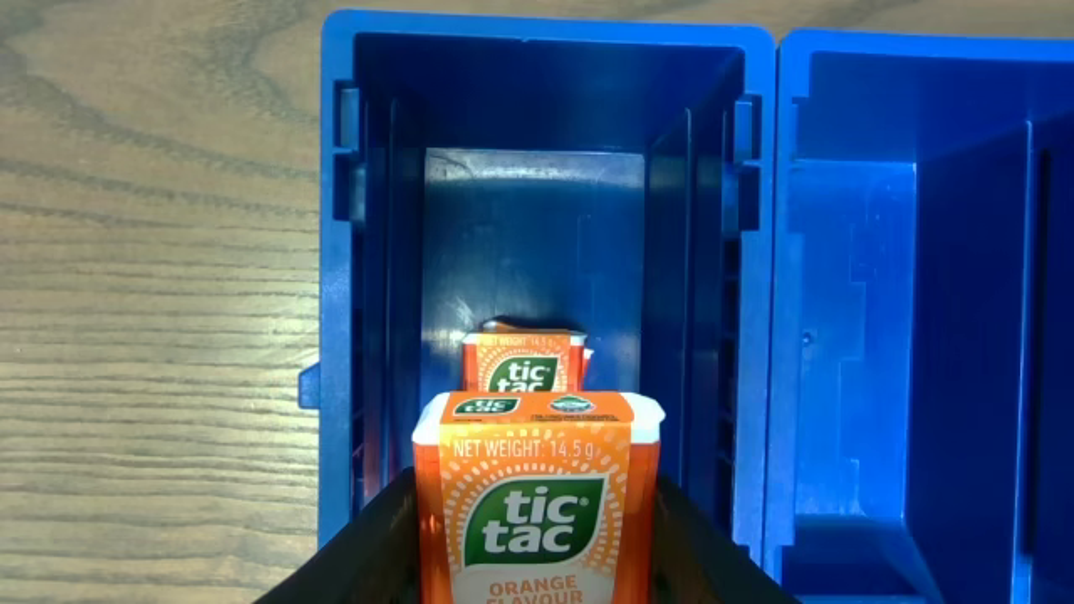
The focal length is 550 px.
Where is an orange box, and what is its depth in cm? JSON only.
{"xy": [534, 460], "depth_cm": 7.4}
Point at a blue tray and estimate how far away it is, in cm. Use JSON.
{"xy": [823, 307], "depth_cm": 19.8}
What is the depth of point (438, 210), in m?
0.192
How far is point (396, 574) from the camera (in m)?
0.076
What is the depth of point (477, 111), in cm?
15.7
